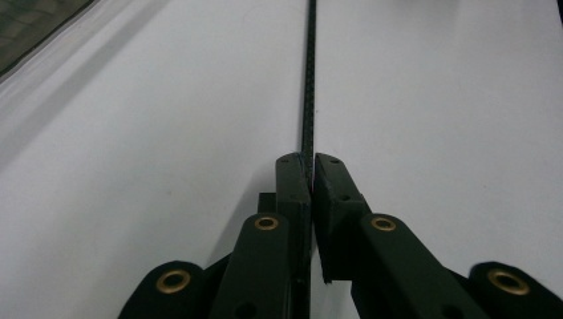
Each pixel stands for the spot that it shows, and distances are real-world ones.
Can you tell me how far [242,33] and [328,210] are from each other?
0.398 feet

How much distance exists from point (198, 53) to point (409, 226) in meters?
0.129

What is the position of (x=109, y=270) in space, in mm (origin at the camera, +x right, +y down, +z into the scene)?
(-59, 38, 97)

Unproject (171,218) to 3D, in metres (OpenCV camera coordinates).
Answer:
(-0.041, 0.022, 0.108)

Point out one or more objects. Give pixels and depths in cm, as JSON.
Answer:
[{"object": "stick", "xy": [307, 80], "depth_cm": 14.7}]

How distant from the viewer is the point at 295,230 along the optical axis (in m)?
0.078

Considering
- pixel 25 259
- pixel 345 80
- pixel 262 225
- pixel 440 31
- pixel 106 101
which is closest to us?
pixel 262 225

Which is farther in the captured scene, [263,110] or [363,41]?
[363,41]

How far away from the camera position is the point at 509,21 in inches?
7.47

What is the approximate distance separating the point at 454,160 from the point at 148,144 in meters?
0.138

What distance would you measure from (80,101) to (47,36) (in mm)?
40

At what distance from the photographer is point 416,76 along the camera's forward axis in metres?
0.157

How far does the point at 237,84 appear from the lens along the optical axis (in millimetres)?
141

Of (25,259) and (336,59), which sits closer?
(25,259)

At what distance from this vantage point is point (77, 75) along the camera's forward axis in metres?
0.134

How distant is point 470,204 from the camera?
123 millimetres

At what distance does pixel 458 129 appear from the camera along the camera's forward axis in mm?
142

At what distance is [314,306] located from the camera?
0.085 metres
